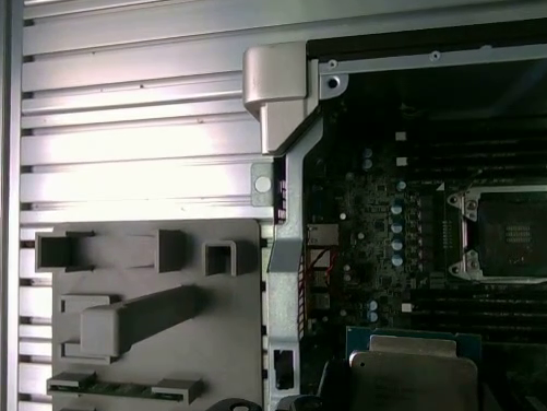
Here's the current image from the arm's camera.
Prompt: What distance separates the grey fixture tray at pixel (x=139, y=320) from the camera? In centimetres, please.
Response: 29.7 centimetres

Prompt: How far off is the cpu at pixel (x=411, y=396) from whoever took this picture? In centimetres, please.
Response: 12.0 centimetres

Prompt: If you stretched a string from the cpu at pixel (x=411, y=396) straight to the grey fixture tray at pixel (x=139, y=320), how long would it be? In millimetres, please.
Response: 221 millimetres

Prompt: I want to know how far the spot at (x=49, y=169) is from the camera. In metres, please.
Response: 0.459 metres

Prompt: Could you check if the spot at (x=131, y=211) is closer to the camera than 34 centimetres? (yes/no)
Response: no

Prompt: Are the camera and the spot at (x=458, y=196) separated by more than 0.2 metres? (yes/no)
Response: yes

